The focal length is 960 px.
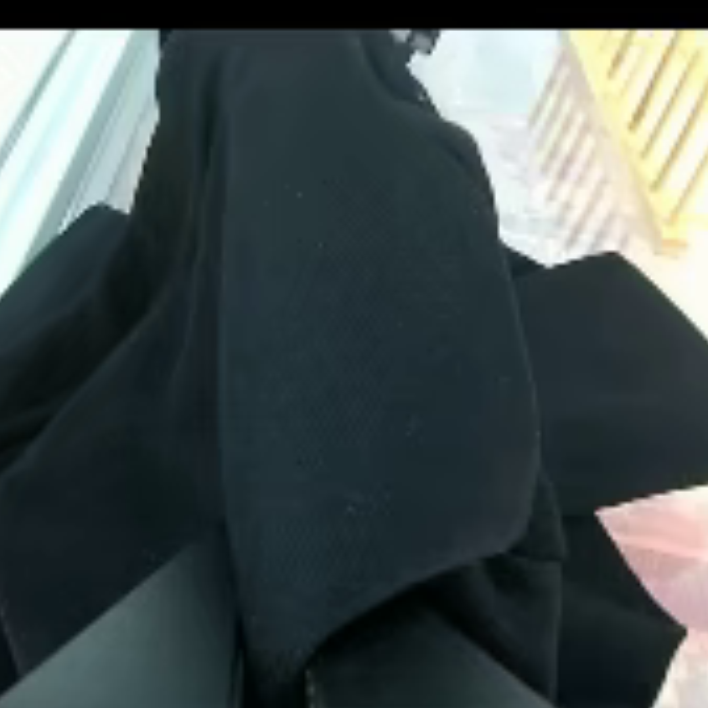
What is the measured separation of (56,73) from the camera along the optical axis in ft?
2.067

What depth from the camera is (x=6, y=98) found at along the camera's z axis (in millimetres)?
592

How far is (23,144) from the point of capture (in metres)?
0.563

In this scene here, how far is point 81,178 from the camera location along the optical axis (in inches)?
22.33

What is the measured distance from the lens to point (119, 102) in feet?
2.064

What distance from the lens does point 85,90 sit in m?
0.618

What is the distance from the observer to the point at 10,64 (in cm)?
62.1

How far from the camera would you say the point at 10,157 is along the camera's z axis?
55.3cm
